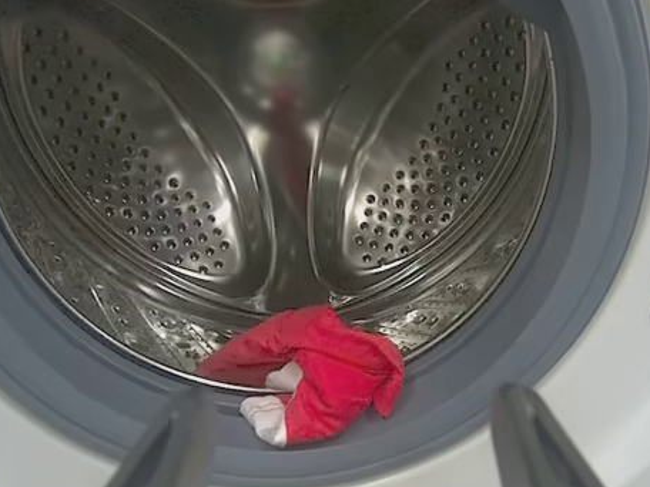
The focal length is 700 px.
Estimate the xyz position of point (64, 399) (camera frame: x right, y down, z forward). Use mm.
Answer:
(-132, 80, 350)

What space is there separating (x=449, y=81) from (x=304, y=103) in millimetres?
130

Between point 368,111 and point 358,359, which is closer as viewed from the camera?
point 358,359

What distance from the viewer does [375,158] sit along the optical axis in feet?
2.16

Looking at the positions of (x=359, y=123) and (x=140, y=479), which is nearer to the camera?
(x=140, y=479)

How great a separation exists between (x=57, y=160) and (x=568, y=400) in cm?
50.7

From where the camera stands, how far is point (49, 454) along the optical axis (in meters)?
0.36

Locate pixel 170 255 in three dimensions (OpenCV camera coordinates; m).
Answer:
(-0.152, 0.015, 0.702)

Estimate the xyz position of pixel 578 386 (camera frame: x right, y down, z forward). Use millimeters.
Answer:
(136, 77, 361)

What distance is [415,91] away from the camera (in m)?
0.63

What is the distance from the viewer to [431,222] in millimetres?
671

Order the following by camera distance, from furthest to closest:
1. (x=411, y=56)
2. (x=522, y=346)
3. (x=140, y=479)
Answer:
(x=411, y=56)
(x=522, y=346)
(x=140, y=479)

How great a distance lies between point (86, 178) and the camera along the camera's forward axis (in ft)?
2.20

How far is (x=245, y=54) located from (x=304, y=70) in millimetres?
53

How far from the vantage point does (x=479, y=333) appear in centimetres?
37.5

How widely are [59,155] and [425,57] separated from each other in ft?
1.12

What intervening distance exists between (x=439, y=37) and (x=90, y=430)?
434 mm

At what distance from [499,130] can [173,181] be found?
0.31 metres

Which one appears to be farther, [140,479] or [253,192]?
[253,192]

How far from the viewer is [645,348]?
0.35 meters

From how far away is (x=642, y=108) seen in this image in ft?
1.00

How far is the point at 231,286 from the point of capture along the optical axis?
0.72 metres

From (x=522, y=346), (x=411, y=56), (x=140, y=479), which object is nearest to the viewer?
(x=140, y=479)
